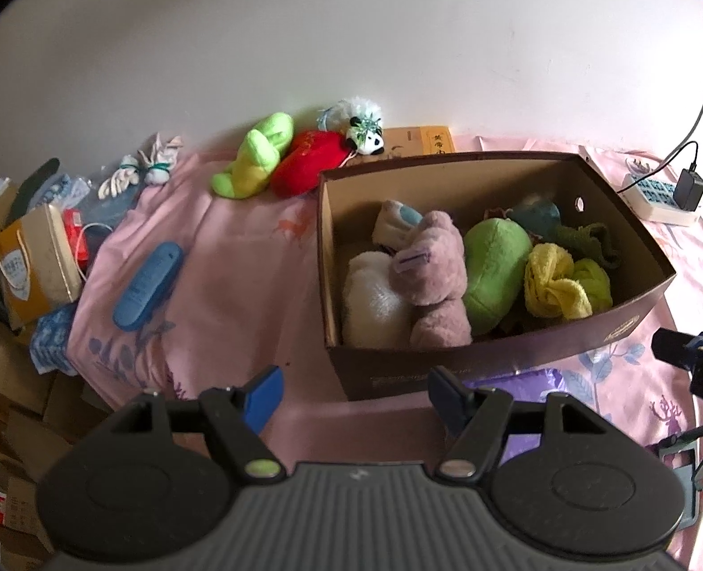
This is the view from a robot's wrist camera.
Roughly how far is the surface at [455, 89] from the surface at [493, 148] in the actual scene?
A: 8.0cm
B: 12.7cm
B
The surface at [493, 148] — depth?
A: 52.2cm
B: 29.4cm
C: 16.6cm
A
How much distance lies between the surface at [231, 125] and the surface at [266, 23], point to point?
A: 36.2cm
B: 22.4cm
B
I need the actual distance from the surface at [461, 302] to the surface at [211, 42], not the on-screen one.
A: 112.8cm
B: 59.8cm
C: 213.1cm
B
I want to know how far the surface at [231, 125] is from the camera.
A: 30.2cm
B: 58.3cm
B
Estimate the camera's range to the surface at [205, 310].
A: 67.1cm
B: 38.5cm
B
